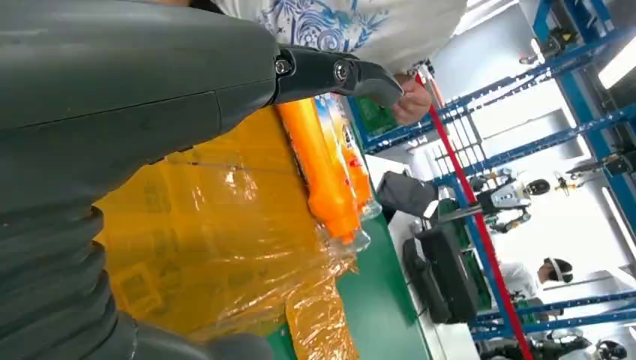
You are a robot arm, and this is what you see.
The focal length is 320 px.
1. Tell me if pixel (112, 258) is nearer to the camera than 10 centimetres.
no
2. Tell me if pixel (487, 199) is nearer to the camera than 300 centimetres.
yes
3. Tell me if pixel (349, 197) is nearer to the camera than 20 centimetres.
no
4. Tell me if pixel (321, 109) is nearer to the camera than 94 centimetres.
yes
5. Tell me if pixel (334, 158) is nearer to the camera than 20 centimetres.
no
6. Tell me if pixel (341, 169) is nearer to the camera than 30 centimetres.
no
